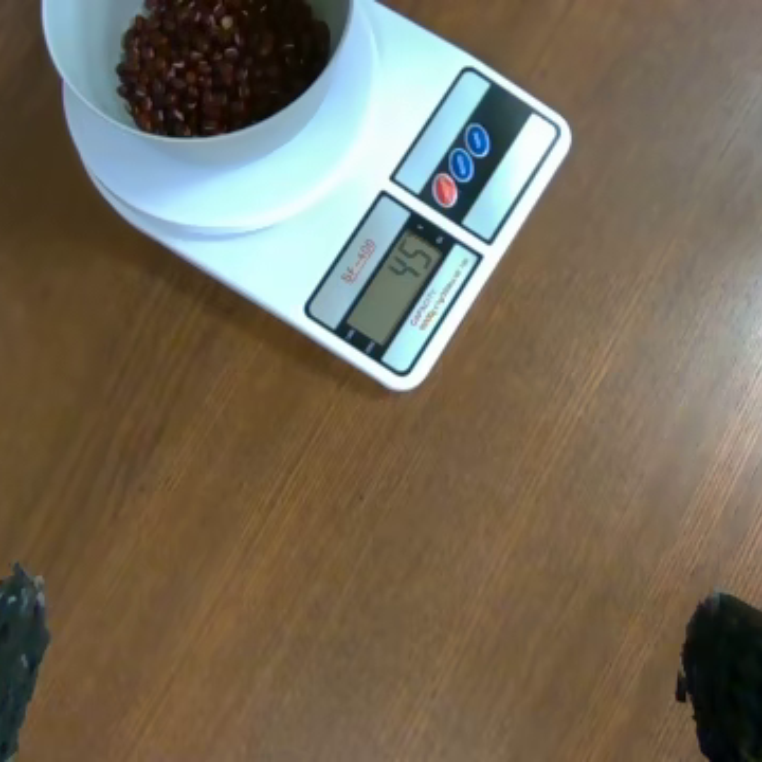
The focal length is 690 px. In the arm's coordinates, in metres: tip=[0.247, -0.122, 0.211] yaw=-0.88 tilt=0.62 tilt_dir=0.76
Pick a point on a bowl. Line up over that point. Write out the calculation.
Bowl: at (94, 56)
Spot straight below the gripper: (398, 532)
Offset right in the image ≈ -0.125 m
Offset up in the image ≈ 0.196 m
Image right, in the arm's axes = (cos(yaw), sin(yaw)) = (cos(-0.88), sin(-0.88)) = (0.637, -0.771)
Image up, in the arm's axes = (-sin(yaw), cos(yaw)) = (0.771, 0.637)
Move = offset right * image right + offset up * image up = -0.125 * (0.637, -0.771) + 0.196 * (0.771, 0.637) = (0.071, 0.221) m
New position = tip + move = (0.247, -0.122) + (0.071, 0.221) = (0.318, 0.099) m
Length of the move = sqrt(0.071^2 + 0.221^2) = 0.232 m
Lined up to begin with (within 0.02 m)? 0.232 >= 0.02, so no
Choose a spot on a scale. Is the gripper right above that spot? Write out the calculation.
Scale: at (354, 229)
Spot straight below the gripper: (398, 532)
Offset right in the image ≈ -0.019 m
Offset up in the image ≈ 0.135 m
Image right, in the arm's axes = (cos(yaw), sin(yaw)) = (cos(-0.88), sin(-0.88)) = (0.637, -0.771)
Image up, in the arm's axes = (-sin(yaw), cos(yaw)) = (0.771, 0.637)
Move = offset right * image right + offset up * image up = -0.019 * (0.637, -0.771) + 0.135 * (0.771, 0.637) = (0.092, 0.101) m
New position = tip + move = (0.247, -0.122) + (0.092, 0.101) = (0.339, -0.021) m
Length of the move = sqrt(0.092^2 + 0.101^2) = 0.137 m
Lined up (within 0.02 m)? 0.137 >= 0.02, so no
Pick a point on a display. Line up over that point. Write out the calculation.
Display: at (413, 257)
Spot straight below the gripper: (398, 532)
Offset right in the image ≈ 0.007 m
Offset up in the image ≈ 0.124 m
Image right, in the arm's axes = (cos(yaw), sin(yaw)) = (cos(-0.88), sin(-0.88)) = (0.637, -0.771)
Image up, in the arm's axes = (-sin(yaw), cos(yaw)) = (0.771, 0.637)
Move = offset right * image right + offset up * image up = 0.007 * (0.637, -0.771) + 0.124 * (0.771, 0.637) = (0.100, 0.074) m
New position = tip + move = (0.247, -0.122) + (0.100, 0.074) = (0.347, -0.048) m
Length of the move = sqrt(0.100^2 + 0.074^2) = 0.124 m
Lined up to begin with (within 0.02 m)? 0.124 >= 0.02, so no
